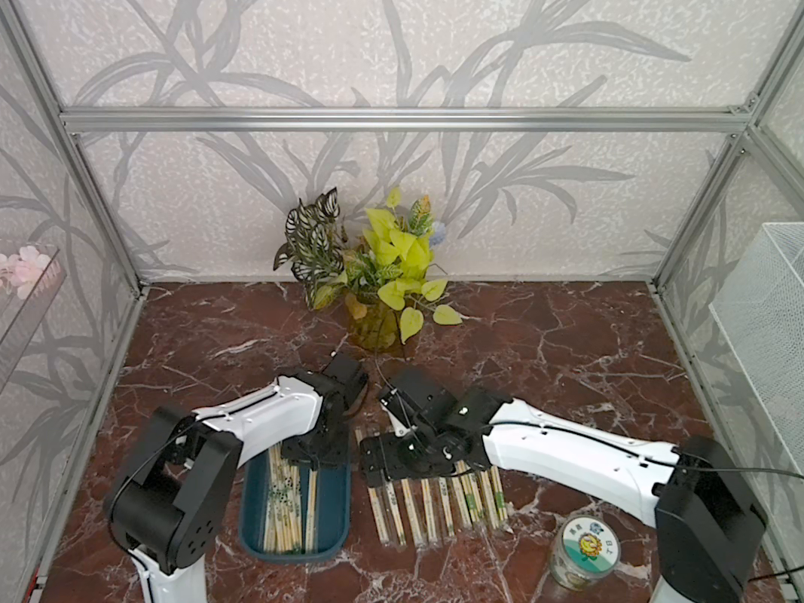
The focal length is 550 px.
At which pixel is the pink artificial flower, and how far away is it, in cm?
(30, 273), 77.0 cm
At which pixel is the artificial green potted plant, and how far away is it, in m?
(381, 277), 0.929 m
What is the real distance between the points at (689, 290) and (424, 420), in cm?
83.8
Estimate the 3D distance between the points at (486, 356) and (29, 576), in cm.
86.8
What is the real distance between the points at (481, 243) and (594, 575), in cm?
69.1
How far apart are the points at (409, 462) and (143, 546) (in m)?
0.348
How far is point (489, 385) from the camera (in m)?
1.060
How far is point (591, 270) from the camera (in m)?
1.274
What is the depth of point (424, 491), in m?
0.920
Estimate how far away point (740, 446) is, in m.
1.026
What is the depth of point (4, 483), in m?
0.856
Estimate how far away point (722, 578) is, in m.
0.449
